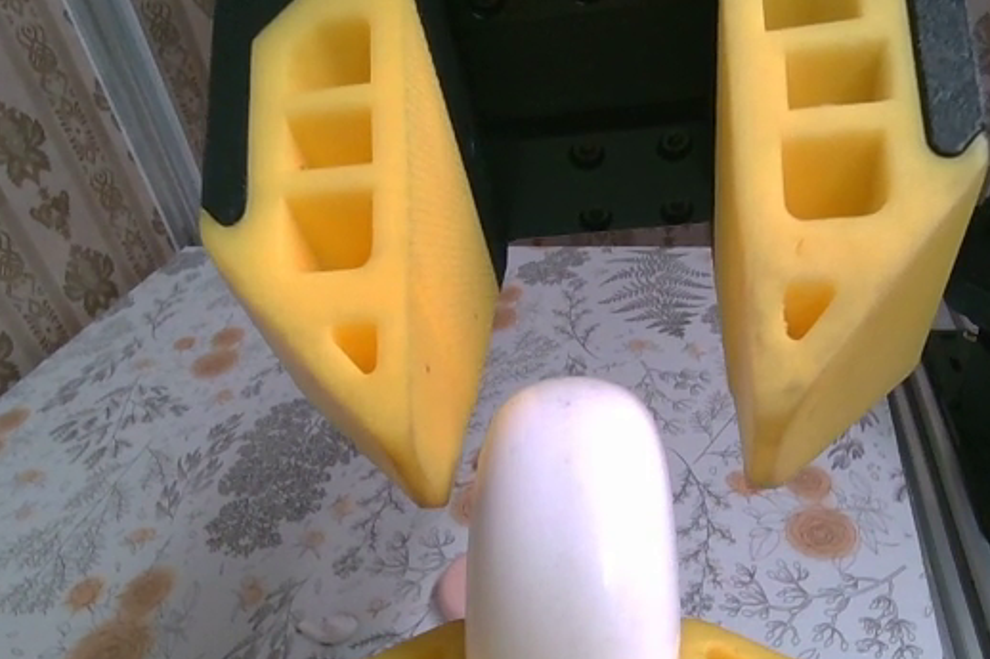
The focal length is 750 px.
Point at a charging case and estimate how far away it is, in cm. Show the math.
Location: (570, 600)
Edges: (467, 608), (679, 608)
Size in the image = 679 - 467 = 212 px
Actual size: about 1.9 cm
Distance = focal length * actual size / size in the image = 750 * 1.9 / 212 = 6.7 cm
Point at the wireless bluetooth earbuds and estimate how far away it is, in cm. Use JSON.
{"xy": [329, 629], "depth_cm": 40.2}
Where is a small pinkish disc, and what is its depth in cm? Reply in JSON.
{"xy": [450, 593], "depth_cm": 39.2}
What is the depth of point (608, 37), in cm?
12.0
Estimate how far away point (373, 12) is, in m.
0.091
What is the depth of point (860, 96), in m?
0.085
